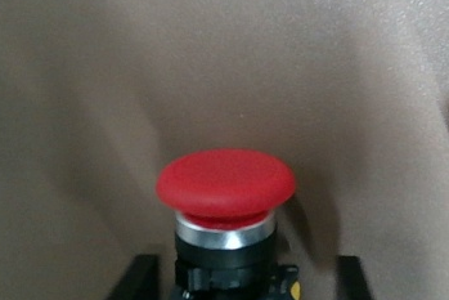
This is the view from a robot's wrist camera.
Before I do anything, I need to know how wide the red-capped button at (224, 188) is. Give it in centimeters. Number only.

3.7

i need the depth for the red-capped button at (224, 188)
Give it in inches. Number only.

5.2

